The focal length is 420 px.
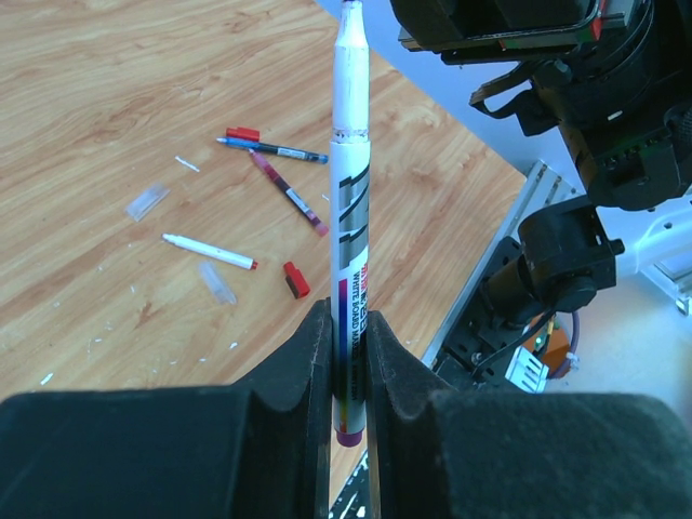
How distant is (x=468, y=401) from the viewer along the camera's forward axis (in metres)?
0.034

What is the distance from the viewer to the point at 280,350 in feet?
0.334

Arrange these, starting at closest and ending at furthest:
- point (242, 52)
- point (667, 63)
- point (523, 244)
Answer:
point (667, 63), point (523, 244), point (242, 52)

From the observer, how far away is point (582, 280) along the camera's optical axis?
351 mm

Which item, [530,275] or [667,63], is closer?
[667,63]

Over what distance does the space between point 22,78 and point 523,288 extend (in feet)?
1.665

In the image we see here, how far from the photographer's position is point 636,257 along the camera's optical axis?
33.5cm

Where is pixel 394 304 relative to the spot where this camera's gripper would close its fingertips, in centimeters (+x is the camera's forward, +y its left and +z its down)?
(27.4, -4.2, 2.2)

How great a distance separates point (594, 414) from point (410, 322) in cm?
39.2

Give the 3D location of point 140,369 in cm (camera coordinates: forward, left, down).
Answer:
(30.5, 15.5, 7.7)

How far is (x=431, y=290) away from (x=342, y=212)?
361 millimetres

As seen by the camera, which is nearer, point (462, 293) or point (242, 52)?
point (462, 293)

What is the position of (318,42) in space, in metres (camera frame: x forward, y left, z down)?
(0.593, 0.048, -0.312)

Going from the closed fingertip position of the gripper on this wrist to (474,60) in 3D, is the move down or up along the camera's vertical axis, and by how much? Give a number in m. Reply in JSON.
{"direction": "up", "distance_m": 0.092}

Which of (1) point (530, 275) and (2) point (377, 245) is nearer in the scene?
(1) point (530, 275)

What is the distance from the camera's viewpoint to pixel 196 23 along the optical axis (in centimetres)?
51.1

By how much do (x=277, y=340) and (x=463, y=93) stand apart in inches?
19.99

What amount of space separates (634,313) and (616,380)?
12.8 centimetres

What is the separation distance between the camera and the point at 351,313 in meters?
0.115

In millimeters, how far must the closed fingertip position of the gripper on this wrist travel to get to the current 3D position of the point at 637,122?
187

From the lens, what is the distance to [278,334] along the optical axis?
1.182 feet

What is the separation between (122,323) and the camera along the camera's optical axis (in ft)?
1.036

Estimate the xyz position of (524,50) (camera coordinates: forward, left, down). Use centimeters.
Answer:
(13.6, -5.6, -6.9)

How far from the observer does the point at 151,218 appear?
36.6 centimetres

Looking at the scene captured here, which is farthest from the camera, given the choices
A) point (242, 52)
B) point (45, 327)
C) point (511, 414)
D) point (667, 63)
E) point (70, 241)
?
point (242, 52)

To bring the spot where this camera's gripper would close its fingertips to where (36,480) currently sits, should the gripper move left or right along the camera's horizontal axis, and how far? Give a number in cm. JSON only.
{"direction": "left", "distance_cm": 2.2}

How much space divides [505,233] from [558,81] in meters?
0.382
